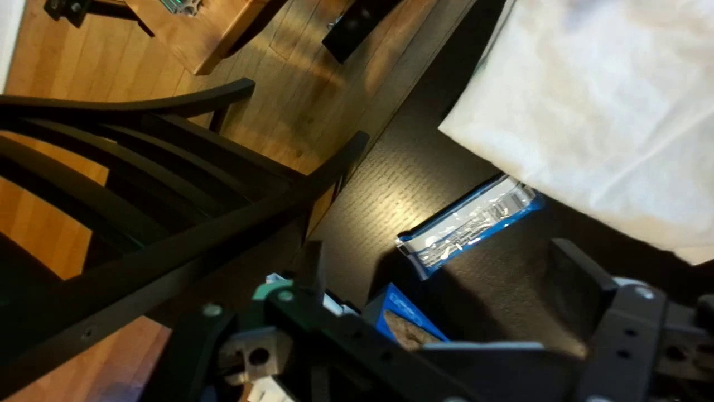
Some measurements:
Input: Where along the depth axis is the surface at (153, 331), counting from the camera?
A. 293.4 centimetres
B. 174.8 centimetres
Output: B
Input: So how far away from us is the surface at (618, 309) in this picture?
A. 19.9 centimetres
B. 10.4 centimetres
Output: B
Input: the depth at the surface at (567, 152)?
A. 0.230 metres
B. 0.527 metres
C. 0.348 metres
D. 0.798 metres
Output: C
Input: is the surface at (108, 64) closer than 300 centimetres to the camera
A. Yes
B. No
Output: A
